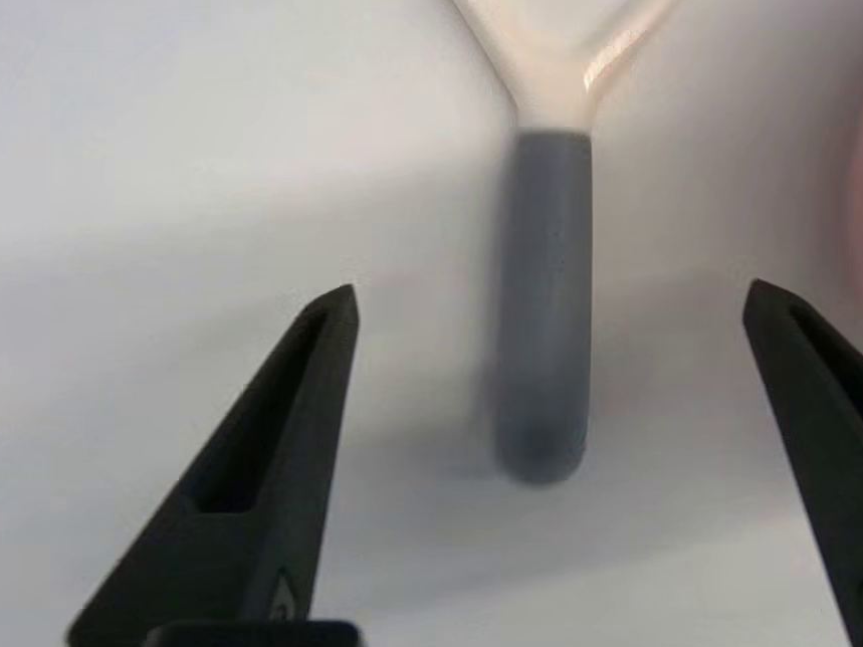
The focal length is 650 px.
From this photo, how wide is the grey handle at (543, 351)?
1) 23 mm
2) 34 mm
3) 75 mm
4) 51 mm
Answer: 1
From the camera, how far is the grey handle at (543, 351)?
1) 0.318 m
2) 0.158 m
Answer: 2
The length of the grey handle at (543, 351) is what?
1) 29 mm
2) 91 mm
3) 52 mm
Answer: 2
